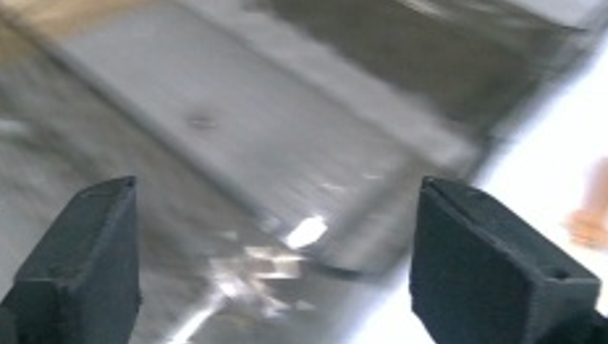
**dist the point at (190,98) to the point at (35,148) in cm? Round it.**
About 9 cm

**Check which of the point at (559,303) and the point at (163,305) is farther from the camera.**
The point at (163,305)

**Ranking the point at (559,287) and the point at (334,316) by distance from the camera, which comes out farther?**
The point at (334,316)

**Camera-wise, the point at (190,98) or the point at (352,282), which is closer?**
The point at (352,282)

**How far does the camera sit from the point at (35,148) in cm? Round it.**
About 27 cm

**How much distance lies between the point at (559,287) and the point at (334,316), point to point in cm? Round it.**
About 12 cm

